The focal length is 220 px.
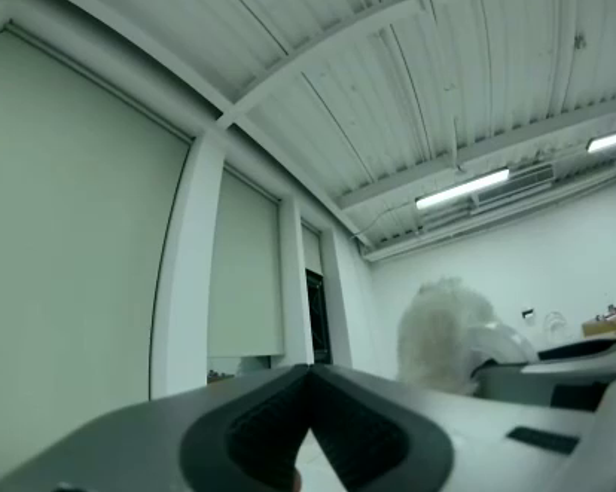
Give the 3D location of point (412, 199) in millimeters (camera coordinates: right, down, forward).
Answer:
(1419, -638, 2839)

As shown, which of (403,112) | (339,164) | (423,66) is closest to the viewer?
(423,66)

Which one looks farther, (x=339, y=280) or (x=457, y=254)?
(x=457, y=254)

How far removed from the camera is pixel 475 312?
0.141 m

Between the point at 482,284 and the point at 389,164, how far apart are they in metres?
2.331

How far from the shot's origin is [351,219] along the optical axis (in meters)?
3.023

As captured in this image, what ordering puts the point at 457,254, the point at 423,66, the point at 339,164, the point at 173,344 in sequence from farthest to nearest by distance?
1. the point at 457,254
2. the point at 339,164
3. the point at 423,66
4. the point at 173,344

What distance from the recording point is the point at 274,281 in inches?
72.57

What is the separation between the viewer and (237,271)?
59.81 inches

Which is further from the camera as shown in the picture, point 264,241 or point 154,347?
point 264,241

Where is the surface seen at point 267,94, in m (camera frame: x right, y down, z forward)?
(-0.281, -1.040, 1.361)

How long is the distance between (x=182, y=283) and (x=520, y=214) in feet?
14.311

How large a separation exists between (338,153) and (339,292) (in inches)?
59.47

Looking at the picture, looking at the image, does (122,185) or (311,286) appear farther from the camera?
(311,286)

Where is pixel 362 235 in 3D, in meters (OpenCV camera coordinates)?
(0.829, -0.163, 3.353)

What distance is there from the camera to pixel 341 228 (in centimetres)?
320.4

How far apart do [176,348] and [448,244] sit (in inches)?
149.30

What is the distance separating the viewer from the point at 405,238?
11.210ft

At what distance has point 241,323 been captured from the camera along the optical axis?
1388 millimetres

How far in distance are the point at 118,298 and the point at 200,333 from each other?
425mm

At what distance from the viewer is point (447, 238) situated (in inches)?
130.58

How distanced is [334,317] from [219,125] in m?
2.174

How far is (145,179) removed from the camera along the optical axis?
1.116m
